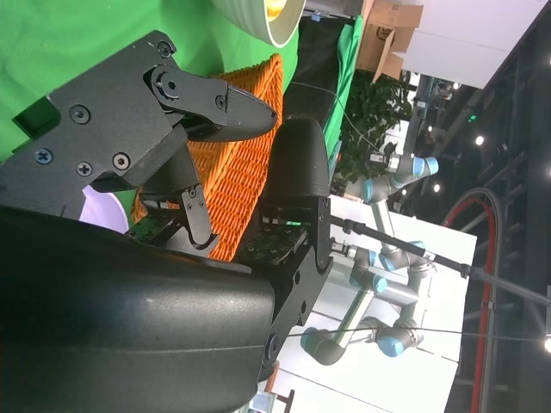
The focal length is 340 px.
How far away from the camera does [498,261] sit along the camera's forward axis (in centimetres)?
368.4

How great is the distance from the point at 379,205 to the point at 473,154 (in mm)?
4178

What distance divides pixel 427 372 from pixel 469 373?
2.171m

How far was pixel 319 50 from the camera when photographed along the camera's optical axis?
3.740 ft

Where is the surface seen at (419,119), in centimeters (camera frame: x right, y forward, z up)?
(226.7, 540.7, 140.1)

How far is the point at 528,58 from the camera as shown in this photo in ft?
12.675

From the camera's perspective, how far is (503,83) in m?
4.355

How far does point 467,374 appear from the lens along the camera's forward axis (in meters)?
3.331

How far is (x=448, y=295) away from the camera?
1818 millimetres

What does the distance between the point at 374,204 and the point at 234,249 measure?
50.65 inches

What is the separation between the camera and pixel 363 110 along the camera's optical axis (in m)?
3.803

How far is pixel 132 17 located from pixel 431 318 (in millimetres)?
1933

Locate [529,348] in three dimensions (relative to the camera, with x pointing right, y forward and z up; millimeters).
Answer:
(2047, 2714, -1169)

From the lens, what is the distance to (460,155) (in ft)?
17.137

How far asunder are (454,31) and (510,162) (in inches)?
97.36

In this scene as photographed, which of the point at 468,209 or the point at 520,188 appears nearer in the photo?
the point at 520,188

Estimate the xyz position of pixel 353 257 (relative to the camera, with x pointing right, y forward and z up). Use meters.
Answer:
(0.333, 1.519, -0.237)

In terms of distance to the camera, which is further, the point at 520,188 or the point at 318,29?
the point at 520,188

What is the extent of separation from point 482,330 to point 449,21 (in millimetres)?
2783

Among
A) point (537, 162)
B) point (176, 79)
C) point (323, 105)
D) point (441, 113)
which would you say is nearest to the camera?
point (176, 79)

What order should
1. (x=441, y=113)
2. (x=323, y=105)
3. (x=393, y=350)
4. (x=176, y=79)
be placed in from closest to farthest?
(x=176, y=79), (x=323, y=105), (x=393, y=350), (x=441, y=113)

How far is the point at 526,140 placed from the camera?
3713 millimetres

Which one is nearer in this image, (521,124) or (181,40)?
(181,40)
